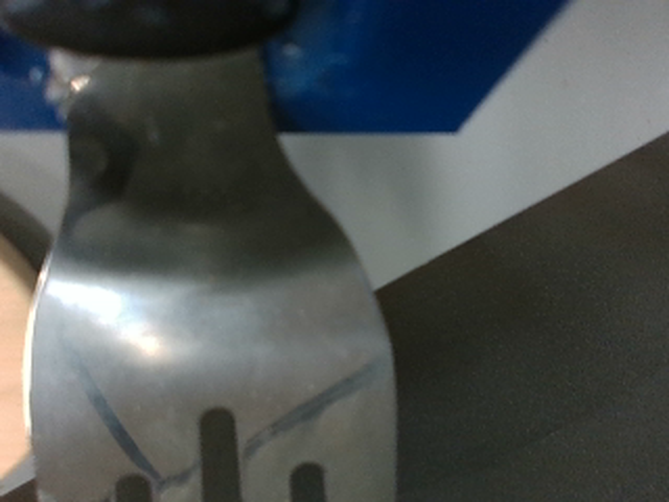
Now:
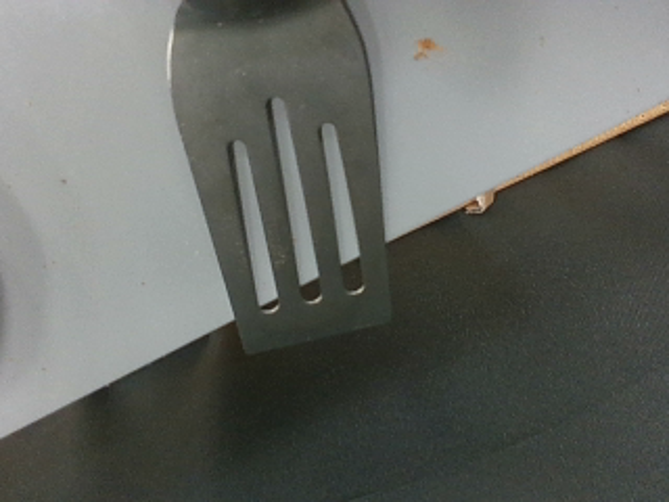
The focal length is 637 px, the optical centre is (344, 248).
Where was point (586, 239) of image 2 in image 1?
[591, 242]
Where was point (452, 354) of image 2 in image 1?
[472, 355]
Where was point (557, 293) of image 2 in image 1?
[567, 295]
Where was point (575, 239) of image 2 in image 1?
[581, 242]
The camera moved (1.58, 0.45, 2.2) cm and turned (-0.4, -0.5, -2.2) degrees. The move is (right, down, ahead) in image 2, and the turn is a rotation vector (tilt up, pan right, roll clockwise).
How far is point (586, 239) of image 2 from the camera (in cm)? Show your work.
Match in image 1: (591, 242)
Lens distortion: small
Corrected for the turn = (591, 242) rotated by (0.4, 0.5, 2.2) degrees = (598, 247)
Shift in x = 598 - 586 = 12 px
Pixels from centre = 598 - 344 = 254 px
Depth = (focal length · move right - pixels from centre · move ahead) / shift = (637 · 1.58 - 254 · 2.2) / 12 = (1006.46 - 558.8) / 12 = 447.66 / 12 = 37.3 cm
